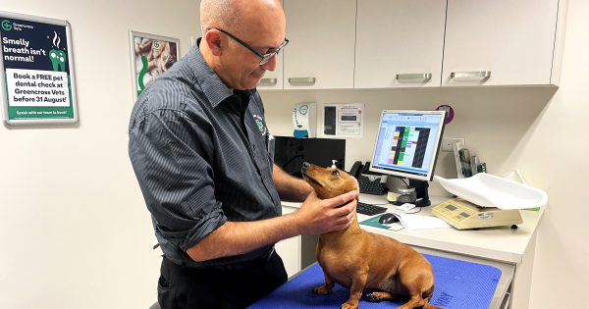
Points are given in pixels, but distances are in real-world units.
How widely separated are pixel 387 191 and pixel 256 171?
1.42m

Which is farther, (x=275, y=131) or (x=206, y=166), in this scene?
(x=275, y=131)

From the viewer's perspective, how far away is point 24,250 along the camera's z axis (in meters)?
1.76

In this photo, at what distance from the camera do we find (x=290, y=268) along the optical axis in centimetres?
216

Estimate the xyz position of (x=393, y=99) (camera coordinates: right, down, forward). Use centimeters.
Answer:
(60, -33, 230)

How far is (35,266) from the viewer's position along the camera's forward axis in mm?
1804

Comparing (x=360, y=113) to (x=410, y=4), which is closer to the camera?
(x=410, y=4)

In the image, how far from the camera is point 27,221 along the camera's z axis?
5.75 feet

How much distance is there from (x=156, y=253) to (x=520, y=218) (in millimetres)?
1981

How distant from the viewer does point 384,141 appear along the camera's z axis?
6.87 feet

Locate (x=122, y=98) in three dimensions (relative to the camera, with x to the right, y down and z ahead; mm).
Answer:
(-942, -306, 2086)

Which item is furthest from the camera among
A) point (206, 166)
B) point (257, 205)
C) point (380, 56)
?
point (380, 56)

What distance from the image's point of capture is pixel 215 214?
85 cm

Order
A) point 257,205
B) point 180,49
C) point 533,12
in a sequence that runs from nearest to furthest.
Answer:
point 257,205 → point 533,12 → point 180,49

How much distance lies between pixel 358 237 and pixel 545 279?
5.24 feet

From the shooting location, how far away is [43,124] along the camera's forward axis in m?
1.77

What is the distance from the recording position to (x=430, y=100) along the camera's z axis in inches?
86.3

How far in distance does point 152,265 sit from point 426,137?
178 cm

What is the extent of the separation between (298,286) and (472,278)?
54 centimetres

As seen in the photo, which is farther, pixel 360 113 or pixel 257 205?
pixel 360 113

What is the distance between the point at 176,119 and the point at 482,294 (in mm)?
937

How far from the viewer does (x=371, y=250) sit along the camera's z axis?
0.98 metres

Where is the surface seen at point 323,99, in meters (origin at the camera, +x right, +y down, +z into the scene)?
(0.19, -0.37, 2.53)
